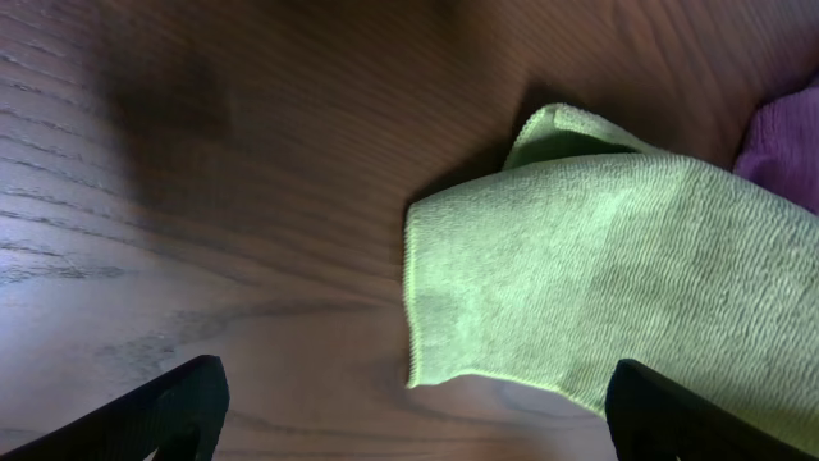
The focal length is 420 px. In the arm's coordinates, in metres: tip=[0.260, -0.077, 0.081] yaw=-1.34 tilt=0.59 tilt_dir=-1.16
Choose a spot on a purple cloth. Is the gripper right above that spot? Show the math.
Purple cloth: at (777, 160)
Spot straight below the gripper: (282, 245)
Offset right in the picture ≈ 0.397 m
Offset up in the picture ≈ 0.003 m
Picture right, in the arm's axes = (cos(yaw), sin(yaw)) = (cos(-1.34), sin(-1.34)) = (0.229, -0.973)
Picture up, in the arm's axes = (-sin(yaw), cos(yaw)) = (0.973, 0.229)
Move = offset right · picture right + offset up · picture up = 0.397 · (0.229, -0.973) + 0.003 · (0.973, 0.229) = (0.094, -0.386) m
New position = tip + move = (0.260, -0.077) + (0.094, -0.386) = (0.354, -0.463) m
Length of the move = √(0.094² + (-0.386)²) = 0.397 m
Lined up (within 0.02 m)? 0.397 ≥ 0.02, so no
